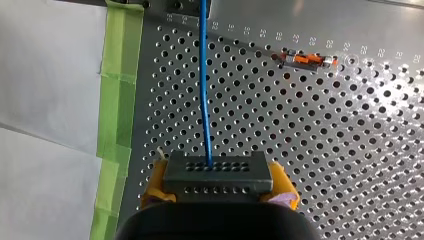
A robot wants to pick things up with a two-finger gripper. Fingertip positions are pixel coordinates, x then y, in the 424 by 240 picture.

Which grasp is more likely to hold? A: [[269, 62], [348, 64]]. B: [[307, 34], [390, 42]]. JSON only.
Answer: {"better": "A", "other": "slips"}

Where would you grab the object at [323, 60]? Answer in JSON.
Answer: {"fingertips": [[305, 81], [310, 42]]}

